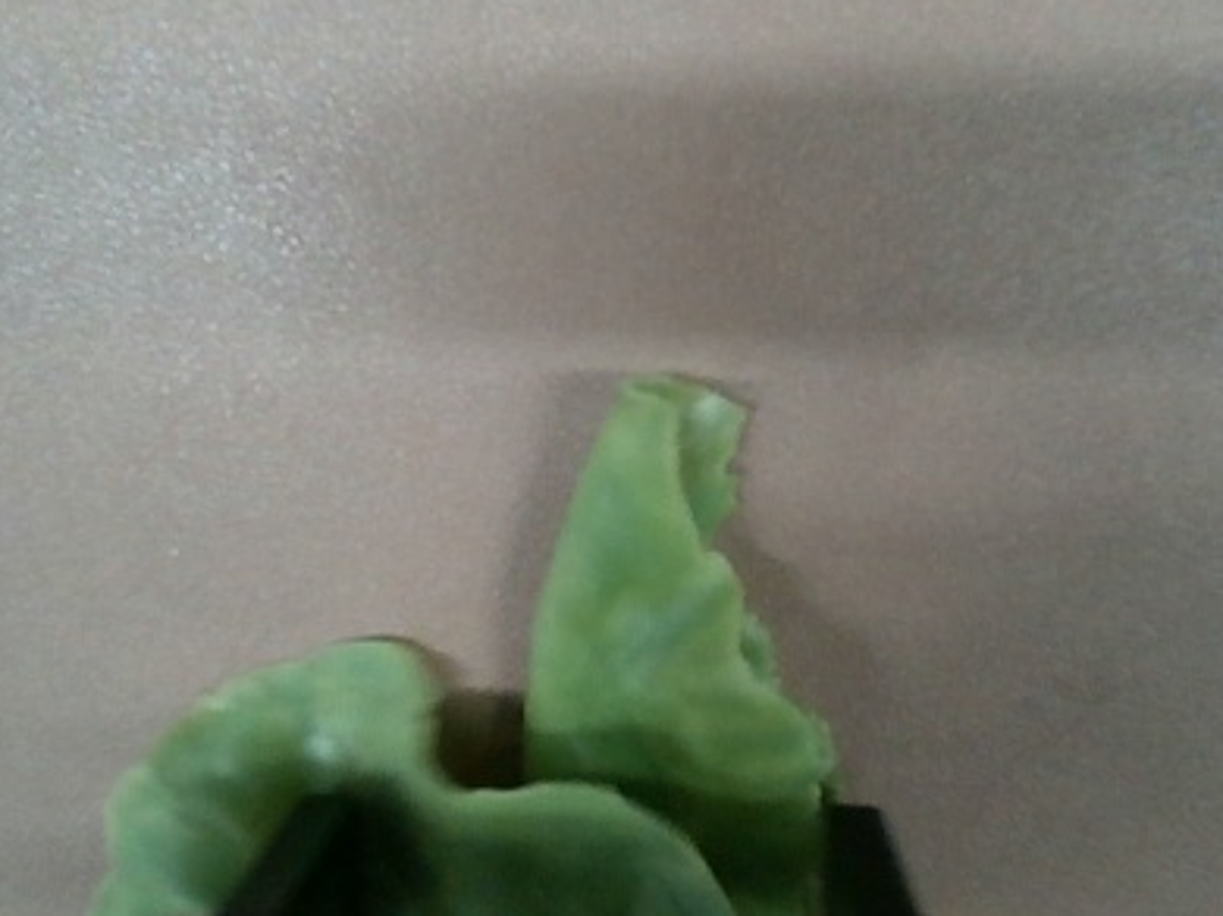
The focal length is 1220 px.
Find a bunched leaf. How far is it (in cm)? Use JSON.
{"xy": [594, 766], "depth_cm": 14.0}
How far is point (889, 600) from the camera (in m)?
0.152
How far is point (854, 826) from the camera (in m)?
0.149
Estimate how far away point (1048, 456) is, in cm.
14.9
